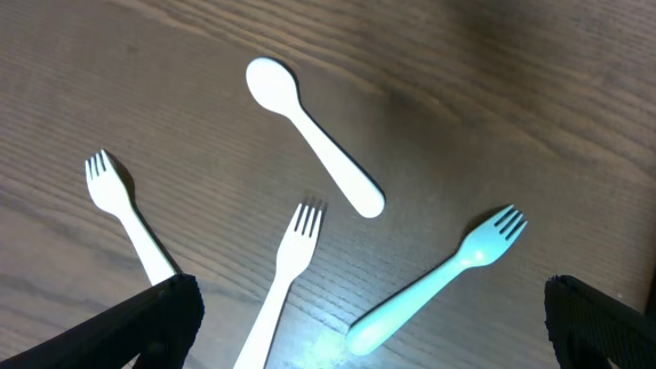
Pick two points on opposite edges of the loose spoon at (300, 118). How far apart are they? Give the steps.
Real size ≈ 16.0 cm
Opposite edges: (251, 61), (381, 212)
Apparent size = √((381 - 251)² + (212 - 61)²) = 199 px
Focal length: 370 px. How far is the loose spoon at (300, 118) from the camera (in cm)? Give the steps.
Depth = focal length × real size / apparent size = 370 × 16.0 / 199 = 29.7 cm
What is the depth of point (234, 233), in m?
0.288
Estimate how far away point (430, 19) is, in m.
0.299
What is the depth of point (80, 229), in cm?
29.8
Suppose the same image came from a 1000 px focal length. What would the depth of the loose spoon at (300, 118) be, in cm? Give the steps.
Depth = focal length × real size / apparent size = 1000 × 16.0 / 199 = 80.4 cm
